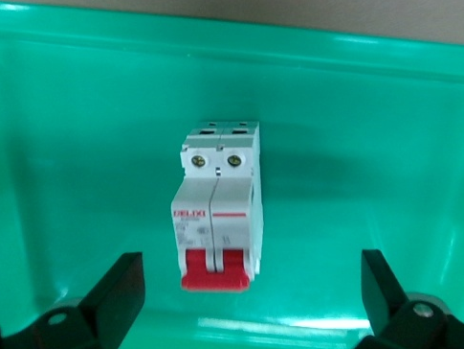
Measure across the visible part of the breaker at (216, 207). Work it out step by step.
True size ≈ 8.8 cm
Endpoints: (214, 122), (219, 290)
Size in the image = √((219 - 214)² + (290 - 122)²) = 168 px
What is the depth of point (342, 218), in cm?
23.8
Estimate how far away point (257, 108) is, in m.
0.21
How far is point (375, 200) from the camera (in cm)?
23.3
